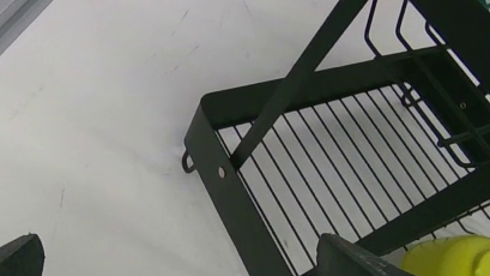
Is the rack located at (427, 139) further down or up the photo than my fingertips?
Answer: up
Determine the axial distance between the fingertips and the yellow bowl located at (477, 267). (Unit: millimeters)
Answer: 86 millimeters
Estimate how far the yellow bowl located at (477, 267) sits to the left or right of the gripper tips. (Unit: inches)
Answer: right by 8.3 inches
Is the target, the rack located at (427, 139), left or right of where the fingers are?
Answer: right
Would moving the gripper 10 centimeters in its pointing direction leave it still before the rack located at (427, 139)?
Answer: yes
